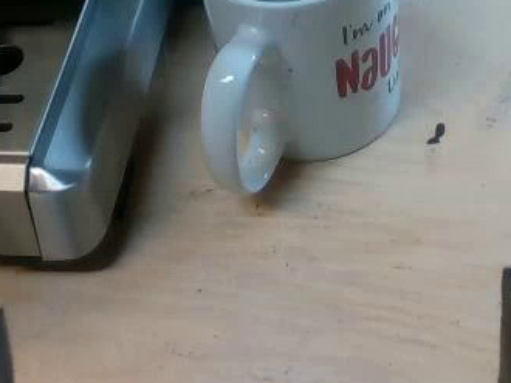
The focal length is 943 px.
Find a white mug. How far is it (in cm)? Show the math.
Position in the image: (307, 22)
Endpoints: (213, 39), (399, 30)
Size in the image = √((399 − 213)² + (39 − 30)²) = 186 px
Actual size ≈ 7.8 cm
Depth = focal length × actual size ÷ size in the image = 943 × 7.8 ÷ 186 = 39.5 cm
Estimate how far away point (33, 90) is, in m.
0.41
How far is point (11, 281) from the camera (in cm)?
41.3
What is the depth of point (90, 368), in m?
0.38
